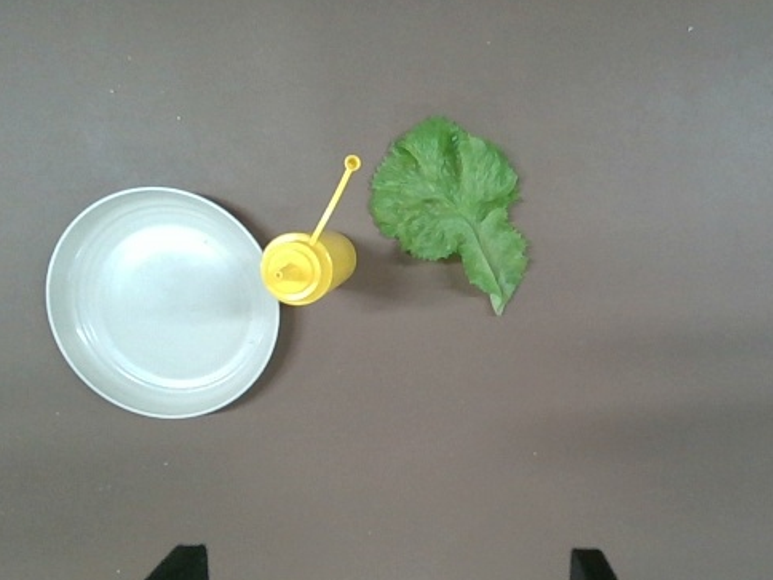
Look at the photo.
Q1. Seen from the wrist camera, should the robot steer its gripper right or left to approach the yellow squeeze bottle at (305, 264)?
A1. Left.

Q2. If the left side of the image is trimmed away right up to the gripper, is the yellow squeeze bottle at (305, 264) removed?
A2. Yes.

